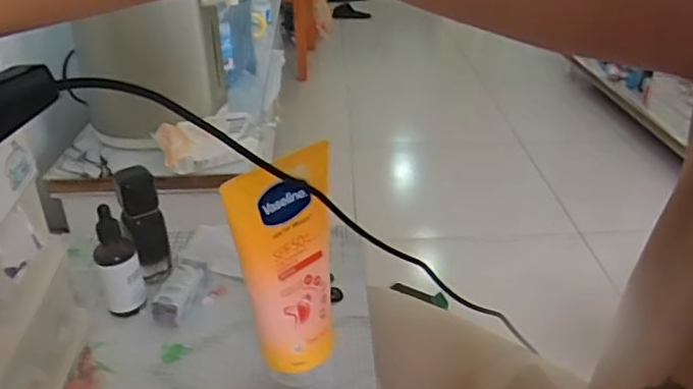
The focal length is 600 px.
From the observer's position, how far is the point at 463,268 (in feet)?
5.623

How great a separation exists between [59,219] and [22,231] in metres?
0.743

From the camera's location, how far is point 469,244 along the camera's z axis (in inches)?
67.94

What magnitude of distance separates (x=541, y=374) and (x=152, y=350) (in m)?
0.372

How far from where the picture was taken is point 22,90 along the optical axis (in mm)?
249

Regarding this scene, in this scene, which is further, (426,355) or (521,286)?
(521,286)

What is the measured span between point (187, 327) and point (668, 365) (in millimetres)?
413

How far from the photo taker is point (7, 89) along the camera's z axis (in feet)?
0.800

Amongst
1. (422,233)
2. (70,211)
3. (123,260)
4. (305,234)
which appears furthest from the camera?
(422,233)

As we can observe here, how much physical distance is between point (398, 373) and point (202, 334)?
0.203m

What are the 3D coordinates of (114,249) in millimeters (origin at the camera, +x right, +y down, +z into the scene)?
(-208, 50, 536)

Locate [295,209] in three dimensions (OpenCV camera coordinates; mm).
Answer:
(-36, 10, 422)

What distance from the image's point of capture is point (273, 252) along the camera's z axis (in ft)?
1.354

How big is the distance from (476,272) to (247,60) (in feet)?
2.901

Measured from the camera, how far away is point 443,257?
1.708 metres

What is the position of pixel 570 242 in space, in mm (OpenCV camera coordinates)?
(643, 139, 1718)

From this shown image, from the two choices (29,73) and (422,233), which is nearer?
(29,73)

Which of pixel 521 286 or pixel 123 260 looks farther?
pixel 521 286

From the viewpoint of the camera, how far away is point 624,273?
167.7 centimetres

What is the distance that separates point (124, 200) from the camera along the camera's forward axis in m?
0.566

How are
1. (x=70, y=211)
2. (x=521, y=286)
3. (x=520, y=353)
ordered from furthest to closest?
(x=521, y=286)
(x=70, y=211)
(x=520, y=353)

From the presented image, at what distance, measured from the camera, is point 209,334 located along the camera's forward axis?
543 millimetres

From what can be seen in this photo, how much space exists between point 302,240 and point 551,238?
1.428 m
